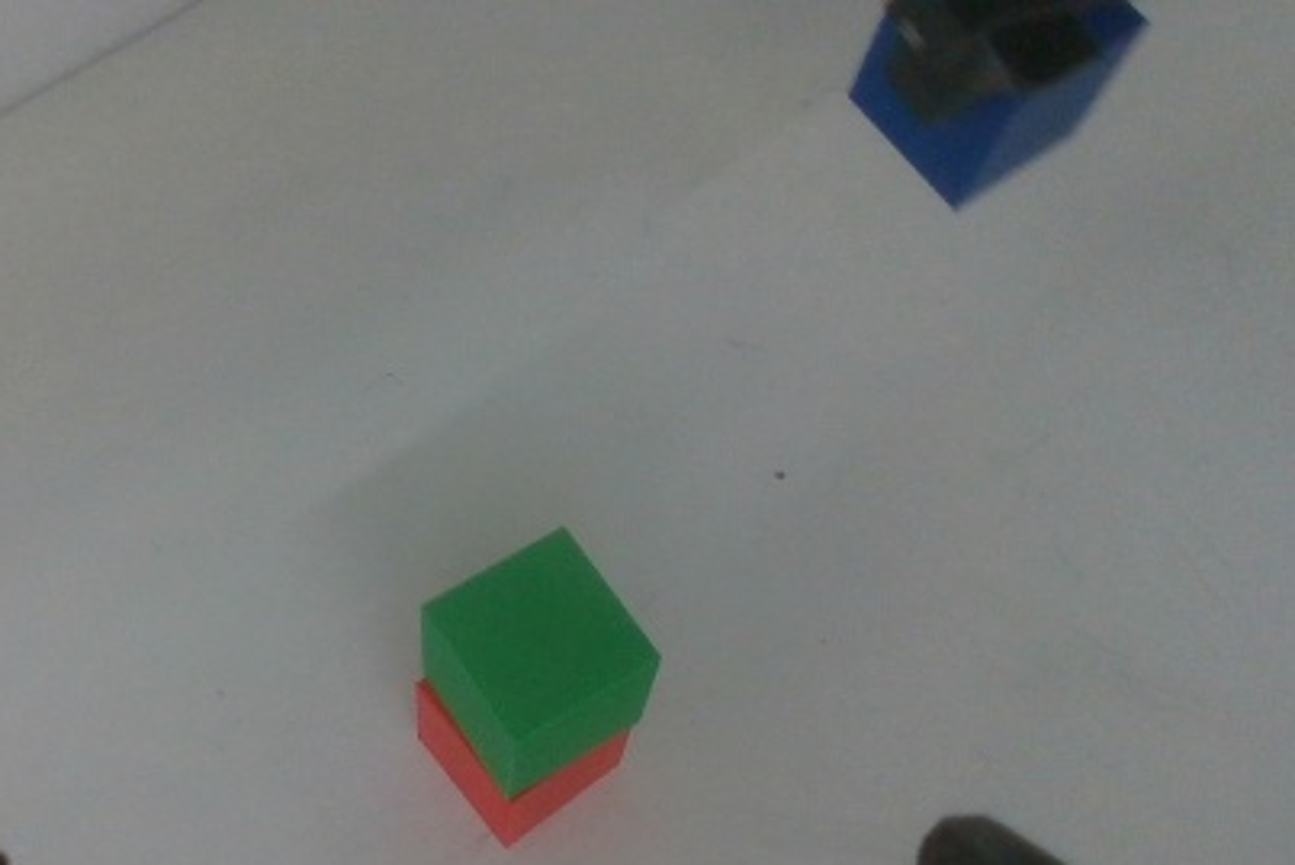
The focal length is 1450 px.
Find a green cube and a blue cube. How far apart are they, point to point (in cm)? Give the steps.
Green cube: at (538, 654), depth ≈ 39.8 cm
Blue cube: at (965, 146), depth ≈ 36.8 cm
Gap in the image plane ≈ 16.7 cm
Depth gap = 39.8 − 36.8 = 3.0 cm
Straight-line distance = √(gap in the image plane² + depth gap²) = √(16.7² + 3.0²) = 17.0 cm
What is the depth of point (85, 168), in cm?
64.9
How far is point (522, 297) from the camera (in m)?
0.60
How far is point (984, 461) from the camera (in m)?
0.55
